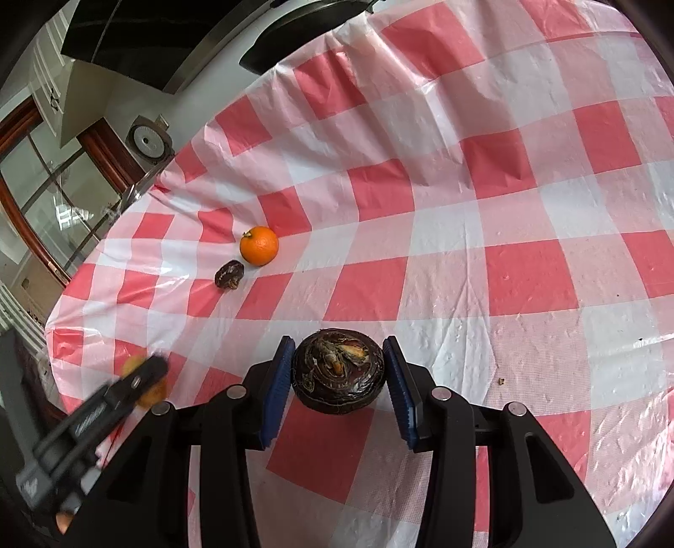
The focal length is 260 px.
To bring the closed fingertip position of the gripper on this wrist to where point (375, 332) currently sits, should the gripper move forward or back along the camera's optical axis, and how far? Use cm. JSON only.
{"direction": "forward", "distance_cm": 2.8}

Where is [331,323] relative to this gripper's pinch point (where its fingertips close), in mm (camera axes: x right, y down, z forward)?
(-6, -6, 52)

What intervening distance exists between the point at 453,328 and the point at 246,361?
16.0 centimetres

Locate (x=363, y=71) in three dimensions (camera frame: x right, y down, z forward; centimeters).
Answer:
(1.9, -15.5, 14.6)

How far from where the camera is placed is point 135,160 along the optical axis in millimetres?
1101

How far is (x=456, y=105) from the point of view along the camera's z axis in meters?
0.148

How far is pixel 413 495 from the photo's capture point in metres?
0.082

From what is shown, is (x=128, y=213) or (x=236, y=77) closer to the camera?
(x=128, y=213)

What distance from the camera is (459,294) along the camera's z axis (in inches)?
5.67

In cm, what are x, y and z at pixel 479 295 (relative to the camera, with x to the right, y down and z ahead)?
(8.3, 0.9, 13.6)

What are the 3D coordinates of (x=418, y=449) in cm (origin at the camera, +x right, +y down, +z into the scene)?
(2.3, 4.9, 6.2)

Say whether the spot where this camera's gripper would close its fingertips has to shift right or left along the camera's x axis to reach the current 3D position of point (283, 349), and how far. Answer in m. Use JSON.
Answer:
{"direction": "left", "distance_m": 0.024}

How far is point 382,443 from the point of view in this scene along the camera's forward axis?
0.355 ft

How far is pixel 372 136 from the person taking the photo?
0.195 meters

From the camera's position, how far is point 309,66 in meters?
0.155

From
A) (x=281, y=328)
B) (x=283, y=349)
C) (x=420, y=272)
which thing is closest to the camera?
(x=283, y=349)

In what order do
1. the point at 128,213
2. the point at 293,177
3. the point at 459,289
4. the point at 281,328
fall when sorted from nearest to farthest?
the point at 459,289 < the point at 281,328 < the point at 293,177 < the point at 128,213

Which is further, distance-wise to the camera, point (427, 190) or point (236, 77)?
point (236, 77)

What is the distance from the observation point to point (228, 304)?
0.276 metres

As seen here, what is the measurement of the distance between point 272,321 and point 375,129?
0.602ft

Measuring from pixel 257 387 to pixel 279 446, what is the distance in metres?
0.081

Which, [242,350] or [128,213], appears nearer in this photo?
[242,350]

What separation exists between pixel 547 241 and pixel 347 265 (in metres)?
0.158

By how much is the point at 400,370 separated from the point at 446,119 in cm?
18.3

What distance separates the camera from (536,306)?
0.365 ft

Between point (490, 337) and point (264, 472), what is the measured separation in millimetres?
151

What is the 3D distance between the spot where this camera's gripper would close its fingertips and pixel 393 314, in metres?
0.048
